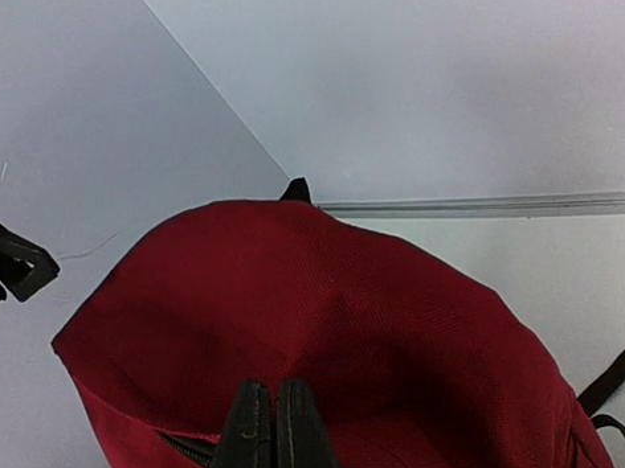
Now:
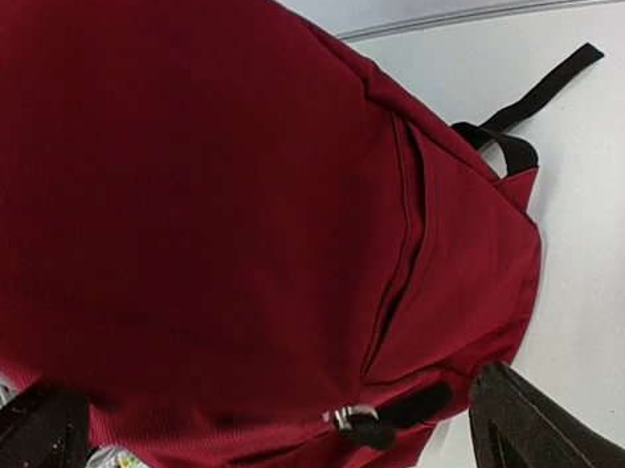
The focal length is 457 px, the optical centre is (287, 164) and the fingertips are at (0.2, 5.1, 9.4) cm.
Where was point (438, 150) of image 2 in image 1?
[591, 462]
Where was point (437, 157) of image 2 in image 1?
out of view
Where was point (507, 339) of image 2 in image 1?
out of view
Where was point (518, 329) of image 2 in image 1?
out of view
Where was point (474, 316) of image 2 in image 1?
out of view
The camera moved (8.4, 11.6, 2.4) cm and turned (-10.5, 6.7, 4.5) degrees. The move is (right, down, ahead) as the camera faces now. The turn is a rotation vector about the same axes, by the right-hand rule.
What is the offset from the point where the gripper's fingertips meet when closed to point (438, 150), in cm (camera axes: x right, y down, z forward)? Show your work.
Match in image 1: (591, 462)
Lens distortion: too large to triangulate
Estimated depth ≈ 18.7 cm
Right of the camera ≈ 6.5 cm
Down from the camera ≈ -0.6 cm
From the fingertips = (right, down, depth) − fingertips = (6.5, -0.6, 18.7) − (0.2, 5.1, 9.4) = (6.3, -5.7, 9.3) cm
Between the fingers? no
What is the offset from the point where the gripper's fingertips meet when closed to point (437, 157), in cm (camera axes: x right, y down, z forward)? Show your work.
Match in image 1: out of view, so can't triangulate
Estimated depth ≈ 18.5 cm
Right of the camera ≈ 6.3 cm
Down from the camera ≈ -0.3 cm
From the fingertips = (right, down, depth) − fingertips = (6.3, -0.3, 18.5) − (0.2, 5.1, 9.4) = (6.1, -5.4, 9.1) cm
Between the fingers? no
